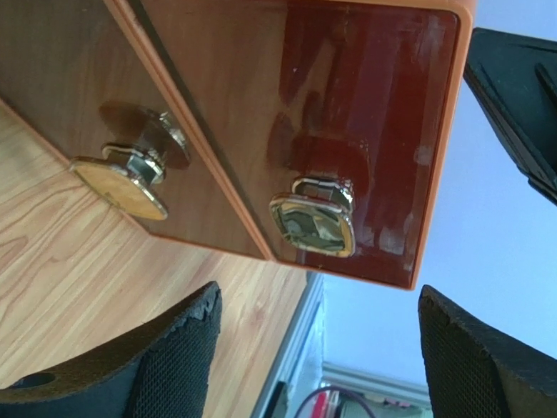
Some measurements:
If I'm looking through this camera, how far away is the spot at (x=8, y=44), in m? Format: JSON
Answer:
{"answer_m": 0.130}
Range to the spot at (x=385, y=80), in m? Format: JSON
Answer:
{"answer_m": 0.098}
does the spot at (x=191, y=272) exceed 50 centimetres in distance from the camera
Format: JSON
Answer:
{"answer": false}
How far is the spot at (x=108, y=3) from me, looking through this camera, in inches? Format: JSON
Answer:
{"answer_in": 4.0}
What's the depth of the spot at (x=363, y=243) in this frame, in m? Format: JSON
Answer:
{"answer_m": 0.179}
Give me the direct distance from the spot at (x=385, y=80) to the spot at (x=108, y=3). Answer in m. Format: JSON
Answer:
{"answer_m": 0.061}
